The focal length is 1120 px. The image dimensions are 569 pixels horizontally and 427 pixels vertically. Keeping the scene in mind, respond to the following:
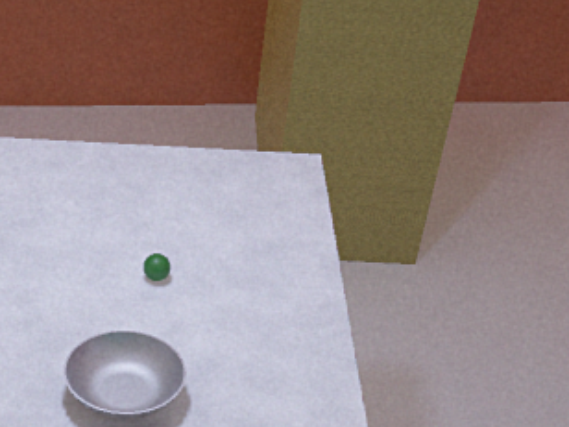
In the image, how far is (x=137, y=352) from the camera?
1436 mm

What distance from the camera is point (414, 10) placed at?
269.8 centimetres

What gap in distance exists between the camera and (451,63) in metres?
2.784

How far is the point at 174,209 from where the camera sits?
5.721ft

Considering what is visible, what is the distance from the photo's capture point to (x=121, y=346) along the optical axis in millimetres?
1435

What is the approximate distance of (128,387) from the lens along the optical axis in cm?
139.9

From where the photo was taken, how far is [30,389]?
138.0cm

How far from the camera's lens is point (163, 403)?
133.4cm

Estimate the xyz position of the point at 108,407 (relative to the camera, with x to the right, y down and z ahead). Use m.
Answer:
(-0.218, 0.240, 1.364)
